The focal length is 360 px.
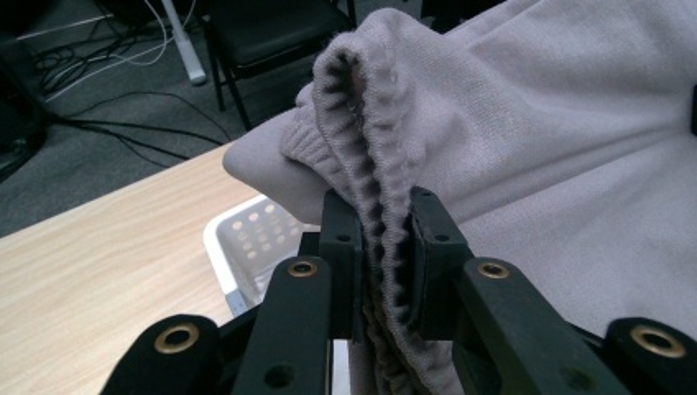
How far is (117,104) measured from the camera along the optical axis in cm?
152.9

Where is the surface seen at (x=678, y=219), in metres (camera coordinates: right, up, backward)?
(0.130, -0.009, -0.140)

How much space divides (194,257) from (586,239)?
1.094 ft

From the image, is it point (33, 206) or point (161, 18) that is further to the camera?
point (161, 18)

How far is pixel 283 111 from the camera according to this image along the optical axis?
1.467 metres

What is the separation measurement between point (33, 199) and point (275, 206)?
4.487 feet

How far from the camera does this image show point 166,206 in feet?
1.296

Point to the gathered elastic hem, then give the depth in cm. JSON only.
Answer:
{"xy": [378, 239], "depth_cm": 9.0}

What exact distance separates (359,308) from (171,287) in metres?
0.312

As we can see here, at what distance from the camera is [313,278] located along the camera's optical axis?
69mm

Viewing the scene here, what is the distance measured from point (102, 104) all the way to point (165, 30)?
0.554m

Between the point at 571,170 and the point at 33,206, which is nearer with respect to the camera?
the point at 571,170

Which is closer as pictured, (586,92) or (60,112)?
(586,92)

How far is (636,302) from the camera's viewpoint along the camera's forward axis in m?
0.122

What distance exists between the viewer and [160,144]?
136.9 cm

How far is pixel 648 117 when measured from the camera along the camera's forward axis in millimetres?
136

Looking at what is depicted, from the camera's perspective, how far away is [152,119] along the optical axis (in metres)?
1.461

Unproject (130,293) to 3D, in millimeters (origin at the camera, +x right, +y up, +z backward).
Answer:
(-205, -90, -334)

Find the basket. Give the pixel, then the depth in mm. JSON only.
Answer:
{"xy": [249, 239], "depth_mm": 311}
